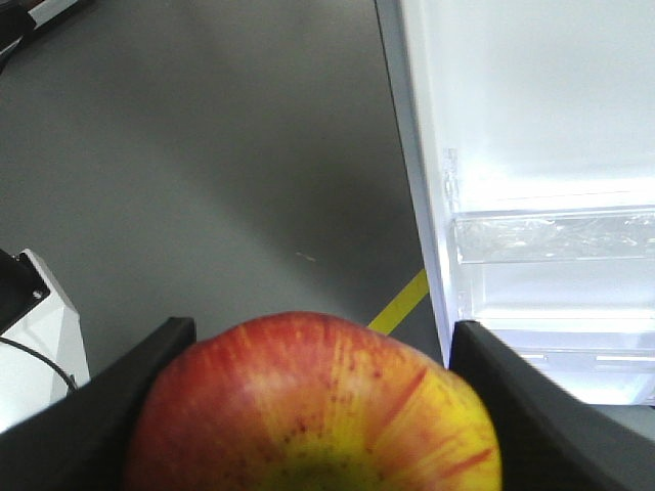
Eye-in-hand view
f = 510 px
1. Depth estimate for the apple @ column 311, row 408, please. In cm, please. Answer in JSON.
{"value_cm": 8.1}
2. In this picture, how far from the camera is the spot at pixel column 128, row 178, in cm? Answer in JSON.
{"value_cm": 179.4}
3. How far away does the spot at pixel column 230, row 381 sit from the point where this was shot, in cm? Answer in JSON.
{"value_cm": 8.8}
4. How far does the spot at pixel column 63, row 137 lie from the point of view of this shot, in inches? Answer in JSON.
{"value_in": 79.4}
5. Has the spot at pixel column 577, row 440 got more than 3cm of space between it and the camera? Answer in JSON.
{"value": true}
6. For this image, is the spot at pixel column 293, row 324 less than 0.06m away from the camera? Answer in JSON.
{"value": false}
